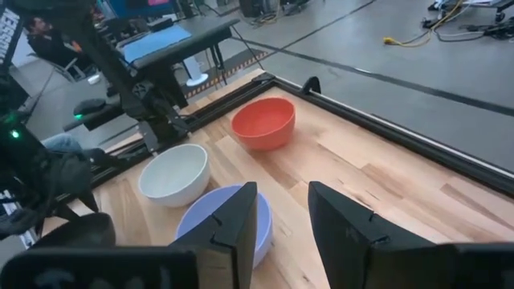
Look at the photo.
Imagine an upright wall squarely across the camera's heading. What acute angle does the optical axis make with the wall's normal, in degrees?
Approx. 38°.
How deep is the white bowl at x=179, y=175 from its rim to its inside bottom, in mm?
Approx. 62 mm.
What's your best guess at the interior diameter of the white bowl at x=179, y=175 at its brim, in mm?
Approx. 139 mm.
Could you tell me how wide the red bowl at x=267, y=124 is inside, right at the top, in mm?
Approx. 146 mm.
